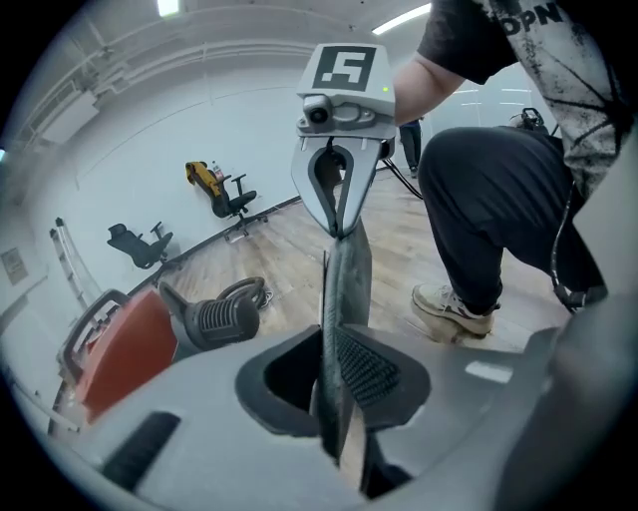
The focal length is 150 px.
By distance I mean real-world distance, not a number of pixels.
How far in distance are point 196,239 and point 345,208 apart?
10.253 ft

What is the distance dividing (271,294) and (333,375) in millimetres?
756

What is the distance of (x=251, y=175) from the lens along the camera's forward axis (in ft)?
7.921

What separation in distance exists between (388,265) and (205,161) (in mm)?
3036

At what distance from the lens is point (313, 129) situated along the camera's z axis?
0.131 meters

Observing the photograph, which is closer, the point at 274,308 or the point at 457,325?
the point at 457,325

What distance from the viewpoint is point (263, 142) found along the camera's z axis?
228.4 cm

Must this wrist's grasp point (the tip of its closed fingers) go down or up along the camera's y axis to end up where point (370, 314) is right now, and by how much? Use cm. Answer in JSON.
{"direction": "down", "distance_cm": 18.0}

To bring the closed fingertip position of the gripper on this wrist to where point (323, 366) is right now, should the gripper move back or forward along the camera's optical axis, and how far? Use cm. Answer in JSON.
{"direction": "back", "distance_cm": 2.2}

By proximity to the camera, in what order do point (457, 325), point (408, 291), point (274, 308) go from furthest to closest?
point (274, 308) > point (408, 291) > point (457, 325)

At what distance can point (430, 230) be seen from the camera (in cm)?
91.7

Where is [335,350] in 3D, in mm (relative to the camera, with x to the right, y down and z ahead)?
(9, 67, 94)

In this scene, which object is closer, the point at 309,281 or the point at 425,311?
the point at 425,311

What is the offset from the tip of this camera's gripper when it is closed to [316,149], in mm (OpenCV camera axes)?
(-15, -169, 36)

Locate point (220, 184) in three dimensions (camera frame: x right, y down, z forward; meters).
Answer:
(-1.352, -0.927, 1.665)

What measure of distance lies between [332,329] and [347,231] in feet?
0.308

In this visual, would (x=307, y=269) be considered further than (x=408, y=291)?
Yes

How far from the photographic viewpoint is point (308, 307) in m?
0.651

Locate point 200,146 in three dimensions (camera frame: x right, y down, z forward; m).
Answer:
(-2.015, -1.784, 1.752)

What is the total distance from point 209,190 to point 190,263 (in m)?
1.097

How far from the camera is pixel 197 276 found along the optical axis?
4.224 ft

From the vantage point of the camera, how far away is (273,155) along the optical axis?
247.6 cm

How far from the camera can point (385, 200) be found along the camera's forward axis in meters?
1.655

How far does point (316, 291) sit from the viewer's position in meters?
0.724

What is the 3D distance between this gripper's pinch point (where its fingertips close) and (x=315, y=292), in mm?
628

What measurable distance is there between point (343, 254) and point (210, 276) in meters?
1.507

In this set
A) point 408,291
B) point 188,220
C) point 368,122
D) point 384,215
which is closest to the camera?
point 368,122
